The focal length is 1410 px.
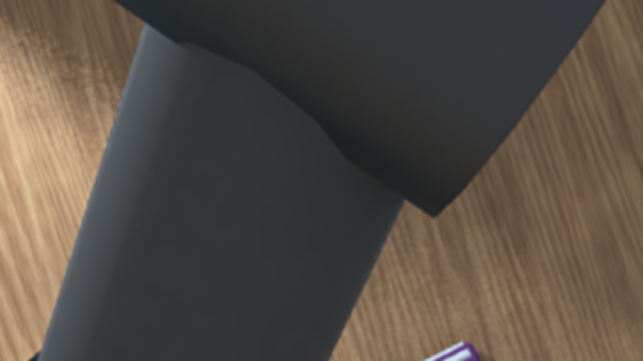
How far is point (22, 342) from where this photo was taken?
2.975 feet

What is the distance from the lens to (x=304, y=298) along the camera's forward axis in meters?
0.334

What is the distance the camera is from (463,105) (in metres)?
0.278

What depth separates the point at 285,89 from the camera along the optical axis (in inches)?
11.75
